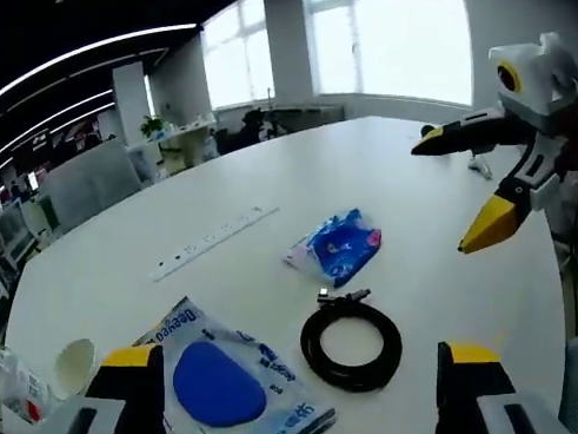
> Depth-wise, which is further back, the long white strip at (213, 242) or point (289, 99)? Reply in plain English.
The farther one is point (289, 99).
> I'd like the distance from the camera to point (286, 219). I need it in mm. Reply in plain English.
478 millimetres.
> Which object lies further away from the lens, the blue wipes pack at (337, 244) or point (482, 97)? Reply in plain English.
I'd go with point (482, 97).
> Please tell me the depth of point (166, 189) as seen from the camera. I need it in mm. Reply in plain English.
Around 772 millimetres.
